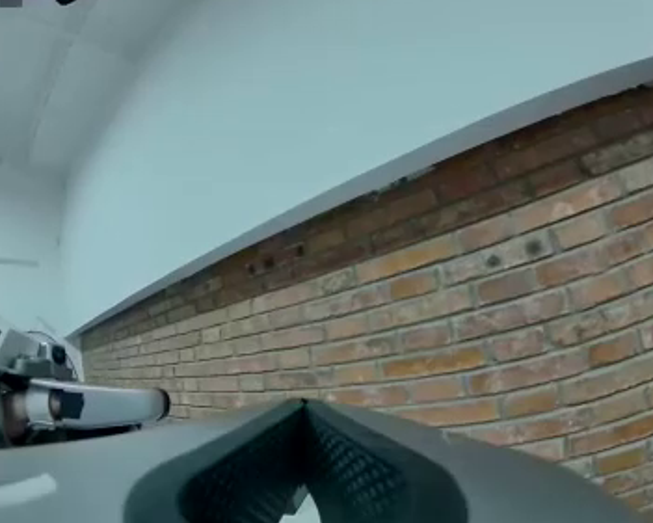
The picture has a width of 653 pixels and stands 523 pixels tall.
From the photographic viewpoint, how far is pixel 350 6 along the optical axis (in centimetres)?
59.5

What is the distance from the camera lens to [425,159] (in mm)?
539

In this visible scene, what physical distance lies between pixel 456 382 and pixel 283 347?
46.4cm

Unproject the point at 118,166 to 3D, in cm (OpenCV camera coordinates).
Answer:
(-115.9, -54.0, 129.2)

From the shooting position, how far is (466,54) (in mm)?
451

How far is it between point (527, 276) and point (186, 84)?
1320 mm

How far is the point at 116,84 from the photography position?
62.99 inches

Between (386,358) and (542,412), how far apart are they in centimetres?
35.3

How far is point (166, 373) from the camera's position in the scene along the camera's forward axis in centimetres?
109.7

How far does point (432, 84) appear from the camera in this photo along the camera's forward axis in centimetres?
48.4

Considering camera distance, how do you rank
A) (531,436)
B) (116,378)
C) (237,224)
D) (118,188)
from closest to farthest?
(531,436) → (237,224) → (118,188) → (116,378)

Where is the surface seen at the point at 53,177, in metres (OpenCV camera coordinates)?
(-2.902, -0.917, 2.160)

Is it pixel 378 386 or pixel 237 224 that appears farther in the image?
pixel 237 224

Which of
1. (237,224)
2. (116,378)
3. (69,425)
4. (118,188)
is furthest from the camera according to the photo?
(116,378)

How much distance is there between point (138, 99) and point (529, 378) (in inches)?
79.11

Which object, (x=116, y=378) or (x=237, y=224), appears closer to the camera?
(x=237, y=224)

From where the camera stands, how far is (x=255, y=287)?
855mm

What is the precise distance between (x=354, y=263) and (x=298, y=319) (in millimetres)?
224

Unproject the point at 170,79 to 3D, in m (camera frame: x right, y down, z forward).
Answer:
(-0.720, -0.865, 1.068)

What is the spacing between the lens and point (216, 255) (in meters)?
0.820

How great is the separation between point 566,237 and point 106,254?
183.0 centimetres

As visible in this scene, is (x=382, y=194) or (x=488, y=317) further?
(x=382, y=194)

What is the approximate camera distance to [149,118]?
112.5 cm
